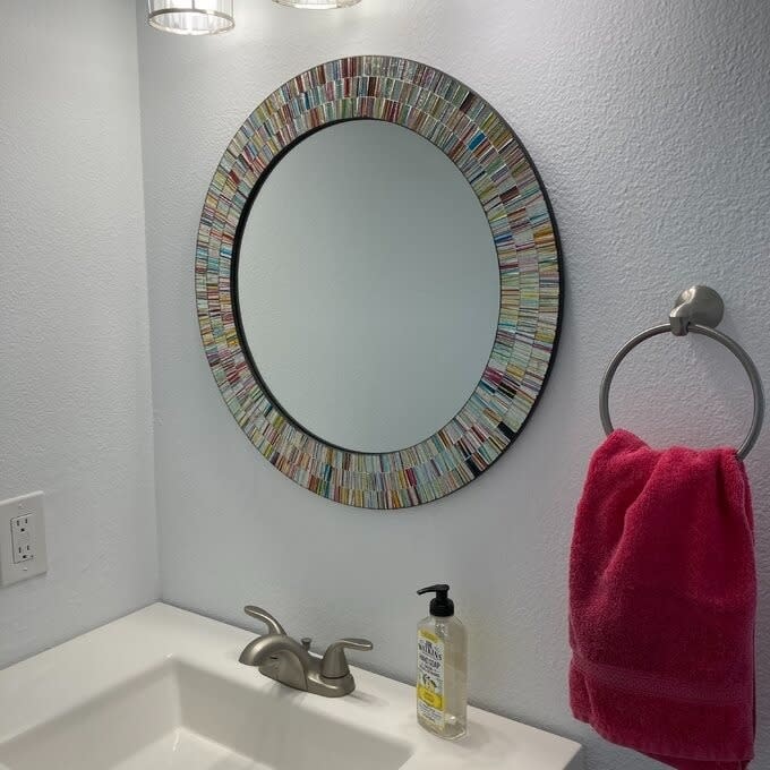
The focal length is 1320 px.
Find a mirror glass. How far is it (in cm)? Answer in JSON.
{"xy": [367, 285], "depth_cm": 173.5}
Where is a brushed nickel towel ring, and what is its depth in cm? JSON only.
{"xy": [696, 322], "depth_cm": 149.3}
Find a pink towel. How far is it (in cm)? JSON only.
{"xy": [665, 604], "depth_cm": 142.0}
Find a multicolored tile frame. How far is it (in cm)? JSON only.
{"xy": [514, 253], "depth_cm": 160.0}
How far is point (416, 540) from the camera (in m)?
1.743
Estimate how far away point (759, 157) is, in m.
1.447
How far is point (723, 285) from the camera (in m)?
1.484
